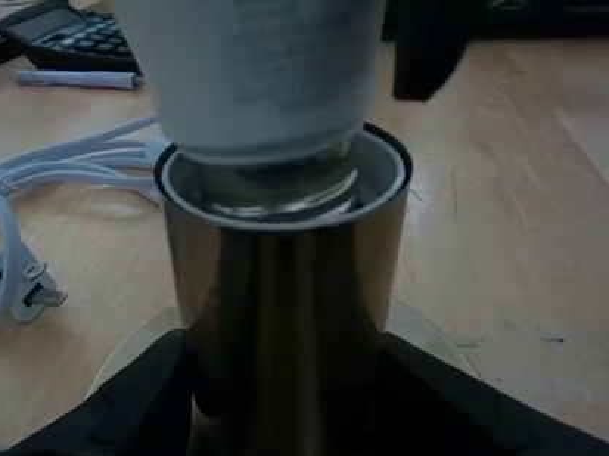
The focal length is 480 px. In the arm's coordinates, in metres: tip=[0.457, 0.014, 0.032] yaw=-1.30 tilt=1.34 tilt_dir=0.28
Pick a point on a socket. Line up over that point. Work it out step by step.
Socket: pixel (286, 295)
Where the gripper would land: (279, 435)
Error right in the image ≈ -0.001 m
Error up in the image ≈ -0.023 m (as if seen from straight overhead; perspective puts the point's pixel above the landing spot)
Image right, in the arm's axes = (cos(yaw), sin(yaw)) = (cos(-1.30), sin(-1.30)) = (0.267, -0.964)
Image up, in the arm's axes = (-sin(yaw), cos(yaw)) = (0.964, 0.267)
Move = error right × image right + error up × image up = -0.001 × (0.267, -0.964) + (-0.023) × (0.964, 0.267) = (-0.022, -0.005) m
Goal = tip + move = (0.457, 0.014) + (-0.022, -0.005) = (0.435, 0.009) m
Distance to move = √((-0.022)² + (-0.005)²) = 0.023 m
Lined up to begin with (within 0.02 m)? 0.023 ≥ 0.02, so no
